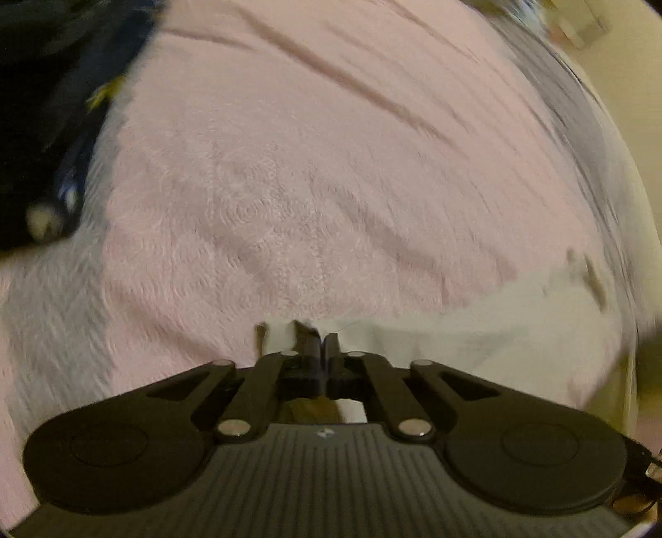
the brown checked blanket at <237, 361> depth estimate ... brown checked blanket not visible
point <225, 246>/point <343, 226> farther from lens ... point <343, 226>
